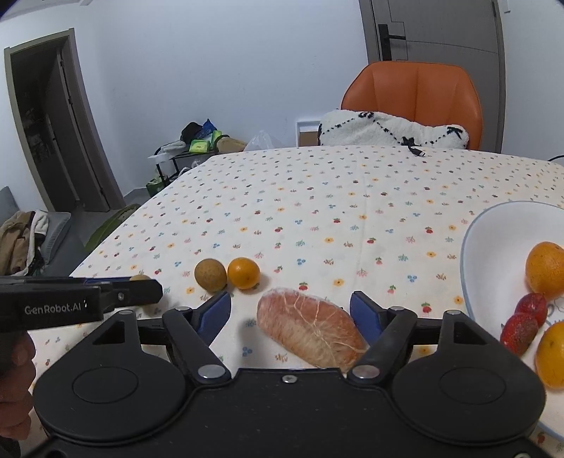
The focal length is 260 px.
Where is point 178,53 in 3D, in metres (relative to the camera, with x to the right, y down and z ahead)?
(-0.815, -1.321, 1.471)

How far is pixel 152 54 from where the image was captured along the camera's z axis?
1.505 meters

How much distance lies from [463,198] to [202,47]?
1.892 meters

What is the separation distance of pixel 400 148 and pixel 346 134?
0.386 meters

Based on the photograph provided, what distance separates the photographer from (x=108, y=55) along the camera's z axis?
60.63 inches

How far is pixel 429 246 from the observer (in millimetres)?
199

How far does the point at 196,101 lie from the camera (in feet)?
5.559

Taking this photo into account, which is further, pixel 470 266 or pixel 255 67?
pixel 255 67

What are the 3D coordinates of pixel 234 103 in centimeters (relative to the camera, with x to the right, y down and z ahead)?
(-38.4, -89.6, 164.3)

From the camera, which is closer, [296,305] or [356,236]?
[296,305]

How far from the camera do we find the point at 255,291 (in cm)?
19.4

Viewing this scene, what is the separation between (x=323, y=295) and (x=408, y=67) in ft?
2.923

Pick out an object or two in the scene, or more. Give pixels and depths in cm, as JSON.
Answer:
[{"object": "peeled pomelo wedge", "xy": [310, 329], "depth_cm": 13.8}]

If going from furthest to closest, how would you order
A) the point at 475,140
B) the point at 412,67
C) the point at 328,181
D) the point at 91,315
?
1. the point at 412,67
2. the point at 475,140
3. the point at 328,181
4. the point at 91,315

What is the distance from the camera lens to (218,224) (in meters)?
0.283

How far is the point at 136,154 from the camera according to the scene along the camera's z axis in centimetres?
213.5

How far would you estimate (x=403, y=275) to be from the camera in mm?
181

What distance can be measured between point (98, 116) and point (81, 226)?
4.010ft
